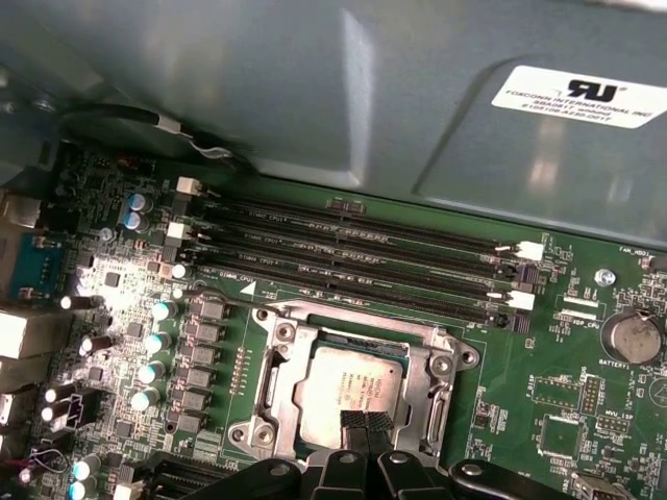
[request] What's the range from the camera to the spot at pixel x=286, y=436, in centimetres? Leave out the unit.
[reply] 17.7
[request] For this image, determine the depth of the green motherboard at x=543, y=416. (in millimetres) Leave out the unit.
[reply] 178
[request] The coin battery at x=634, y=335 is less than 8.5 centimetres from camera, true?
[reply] no
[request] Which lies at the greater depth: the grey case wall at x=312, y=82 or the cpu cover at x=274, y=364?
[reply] cpu cover
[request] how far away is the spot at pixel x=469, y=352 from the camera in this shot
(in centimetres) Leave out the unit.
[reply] 18.2
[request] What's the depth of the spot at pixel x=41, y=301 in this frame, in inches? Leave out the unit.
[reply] 7.6
